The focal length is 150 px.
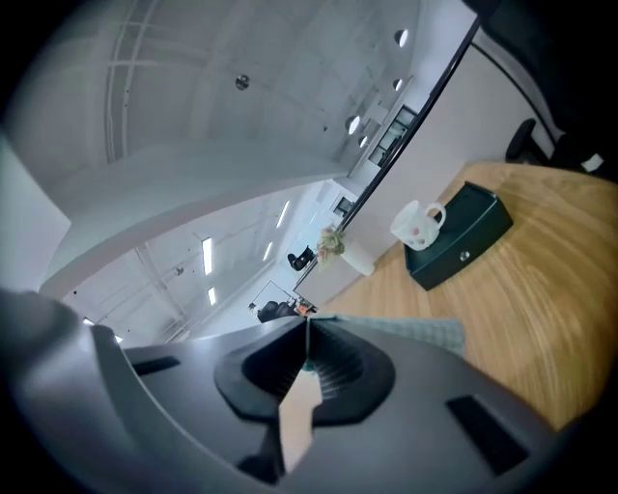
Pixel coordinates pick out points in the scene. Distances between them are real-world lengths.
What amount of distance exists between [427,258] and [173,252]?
377.9cm

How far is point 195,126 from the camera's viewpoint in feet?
4.809

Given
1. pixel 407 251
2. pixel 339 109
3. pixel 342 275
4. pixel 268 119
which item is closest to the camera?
pixel 407 251

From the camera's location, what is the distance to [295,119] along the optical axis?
9.289 feet

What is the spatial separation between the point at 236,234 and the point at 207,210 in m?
2.866

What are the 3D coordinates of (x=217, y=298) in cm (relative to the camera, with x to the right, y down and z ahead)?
(-330.2, 199.0, 459.5)

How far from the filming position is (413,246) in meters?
0.311

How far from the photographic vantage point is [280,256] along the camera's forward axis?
581.3 centimetres

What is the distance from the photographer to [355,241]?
699 mm

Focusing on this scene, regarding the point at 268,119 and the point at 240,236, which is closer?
the point at 268,119

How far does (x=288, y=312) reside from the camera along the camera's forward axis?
1.797 meters

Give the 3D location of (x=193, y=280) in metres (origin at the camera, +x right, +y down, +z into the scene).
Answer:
(-3.223, 1.023, 3.390)

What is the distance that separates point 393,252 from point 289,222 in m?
5.453

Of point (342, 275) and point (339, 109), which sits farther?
point (339, 109)

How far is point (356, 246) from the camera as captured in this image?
2.242ft

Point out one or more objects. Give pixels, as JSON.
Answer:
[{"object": "pouch", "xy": [411, 330]}]

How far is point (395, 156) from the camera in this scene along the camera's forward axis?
18.70 inches

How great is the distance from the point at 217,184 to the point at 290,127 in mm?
2692
